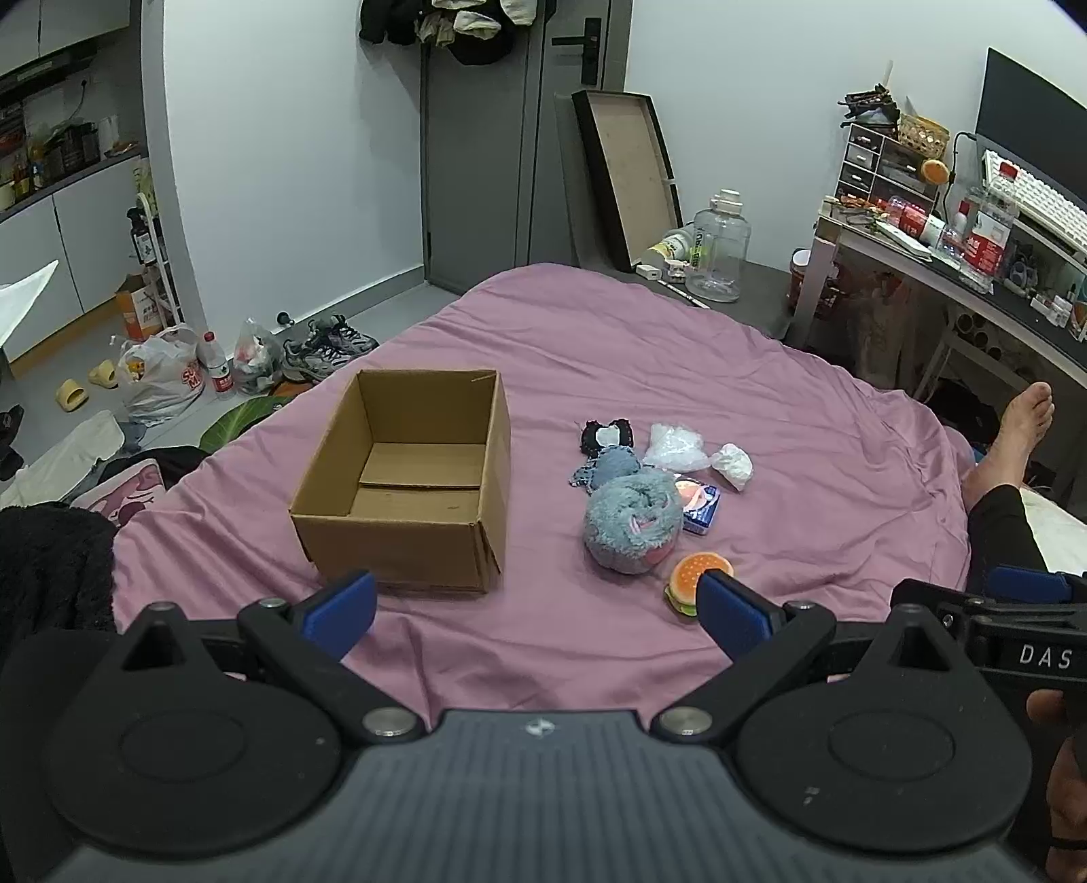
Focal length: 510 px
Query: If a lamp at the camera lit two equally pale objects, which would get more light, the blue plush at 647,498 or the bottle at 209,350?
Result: the blue plush
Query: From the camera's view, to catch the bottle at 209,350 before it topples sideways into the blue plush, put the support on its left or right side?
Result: right
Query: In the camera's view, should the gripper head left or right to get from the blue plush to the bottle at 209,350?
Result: left
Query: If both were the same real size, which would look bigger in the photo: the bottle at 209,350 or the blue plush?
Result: the blue plush
